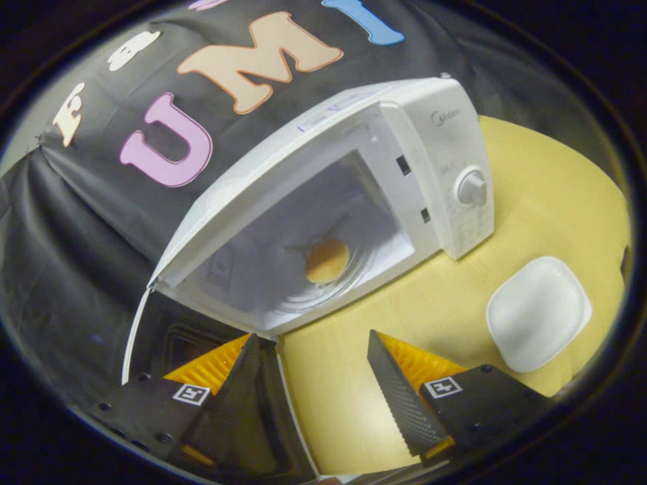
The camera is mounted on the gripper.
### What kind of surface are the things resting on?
They are resting on a light yellow, wood-look tabletop.

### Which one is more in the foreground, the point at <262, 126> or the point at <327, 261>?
the point at <327, 261>

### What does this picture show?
It shows a gripper facing an open white microwave on a table, with a white dish beside it and a black cloth with colorful letters behind.

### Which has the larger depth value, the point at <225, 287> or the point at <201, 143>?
the point at <201, 143>

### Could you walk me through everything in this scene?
A white microwave with its door open stands on a light yellow table, with a white dish to its right. Behind it hangs black fabric decorated with large colorful letters. Two black and orange gripper fingers reach in from the bottom of the view.

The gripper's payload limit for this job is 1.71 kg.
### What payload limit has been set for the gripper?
1.71 kg

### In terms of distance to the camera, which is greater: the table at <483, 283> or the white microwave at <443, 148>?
the table

